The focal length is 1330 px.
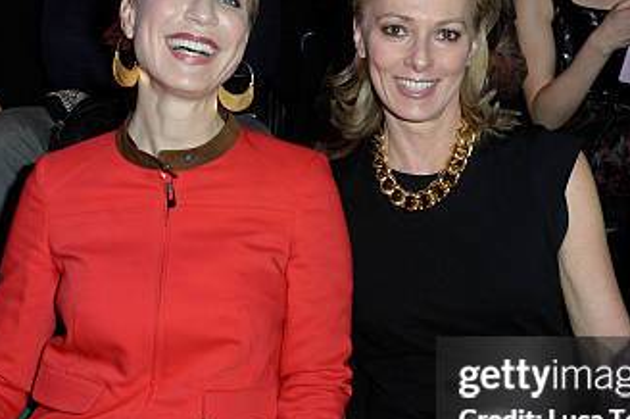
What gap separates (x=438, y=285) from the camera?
88.2 inches

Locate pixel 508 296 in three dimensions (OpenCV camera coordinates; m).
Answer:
(0.33, 0.15, 2.24)

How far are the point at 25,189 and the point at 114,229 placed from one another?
0.61 feet

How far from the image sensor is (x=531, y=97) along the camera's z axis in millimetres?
3421

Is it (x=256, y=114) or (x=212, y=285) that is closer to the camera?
(x=212, y=285)

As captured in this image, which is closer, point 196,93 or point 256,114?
point 196,93

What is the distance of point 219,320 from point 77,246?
0.84 ft

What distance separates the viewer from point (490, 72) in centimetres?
249

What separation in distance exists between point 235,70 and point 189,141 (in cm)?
16

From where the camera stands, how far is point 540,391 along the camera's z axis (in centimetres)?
210

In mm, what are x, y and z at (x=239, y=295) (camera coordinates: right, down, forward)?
(-113, 128, 1984)

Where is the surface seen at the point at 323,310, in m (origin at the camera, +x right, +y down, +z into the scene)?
(0.01, 0.15, 2.03)

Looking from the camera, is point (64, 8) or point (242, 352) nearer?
point (242, 352)

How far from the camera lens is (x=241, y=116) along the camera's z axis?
2.96 metres

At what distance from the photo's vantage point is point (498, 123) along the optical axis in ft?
7.72

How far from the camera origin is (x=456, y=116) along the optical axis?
2354 millimetres

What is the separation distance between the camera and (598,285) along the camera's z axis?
2.22m

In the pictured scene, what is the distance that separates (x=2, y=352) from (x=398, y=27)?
86 cm

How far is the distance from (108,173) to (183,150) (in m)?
0.12

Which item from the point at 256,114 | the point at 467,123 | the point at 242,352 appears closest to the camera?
the point at 242,352

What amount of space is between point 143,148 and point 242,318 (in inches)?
13.3

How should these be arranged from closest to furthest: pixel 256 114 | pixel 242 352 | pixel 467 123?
pixel 242 352 < pixel 467 123 < pixel 256 114

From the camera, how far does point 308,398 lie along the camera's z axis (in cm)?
198
